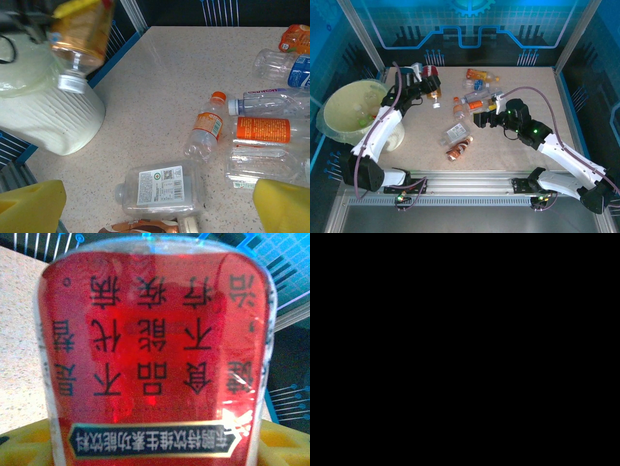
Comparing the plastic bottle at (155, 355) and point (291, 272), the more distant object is point (291, 272).
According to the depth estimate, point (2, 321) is 12.8 inches from the camera.
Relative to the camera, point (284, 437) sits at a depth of 2.9 inches.
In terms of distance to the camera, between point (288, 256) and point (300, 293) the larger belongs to point (300, 293).
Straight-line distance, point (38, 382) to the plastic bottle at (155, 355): 13.1 inches.
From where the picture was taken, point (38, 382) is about 12.5 inches away.
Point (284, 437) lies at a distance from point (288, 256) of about 23.4 inches.
